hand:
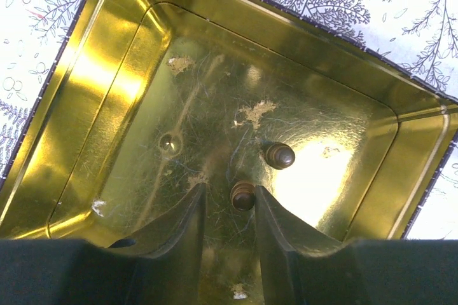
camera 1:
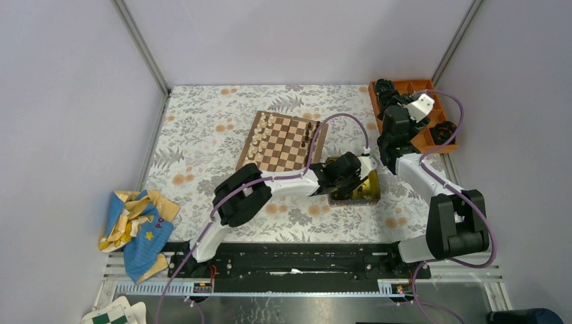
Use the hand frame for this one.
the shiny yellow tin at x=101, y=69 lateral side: left
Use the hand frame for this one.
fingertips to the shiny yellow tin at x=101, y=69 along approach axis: 5.2cm
